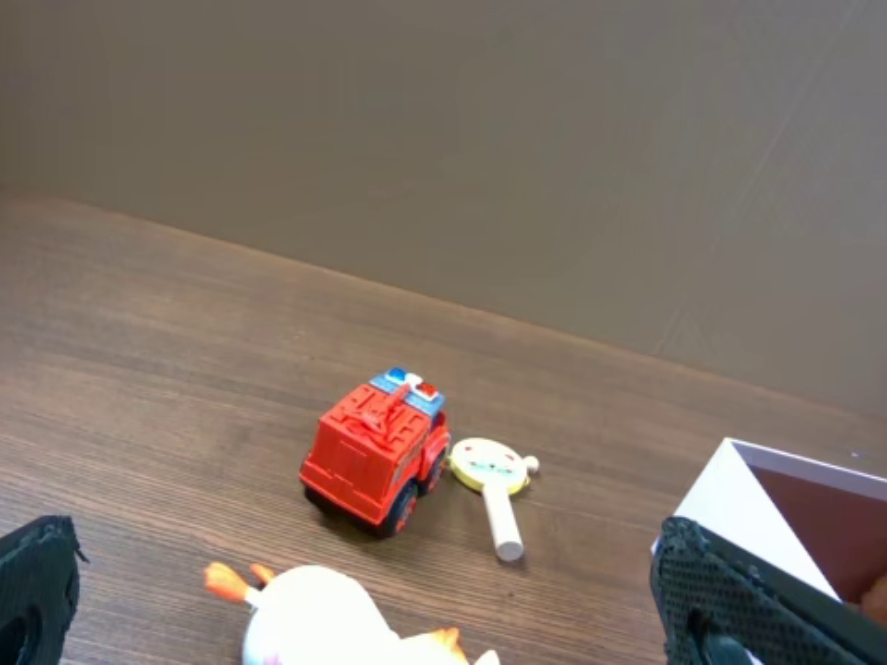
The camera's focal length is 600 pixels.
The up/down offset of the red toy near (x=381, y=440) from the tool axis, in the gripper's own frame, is 10.6 centimeters down.
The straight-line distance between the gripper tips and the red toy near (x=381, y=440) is 20.3 centimeters.
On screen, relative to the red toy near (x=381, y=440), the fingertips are lower.
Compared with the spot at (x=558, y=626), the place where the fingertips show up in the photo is higher.
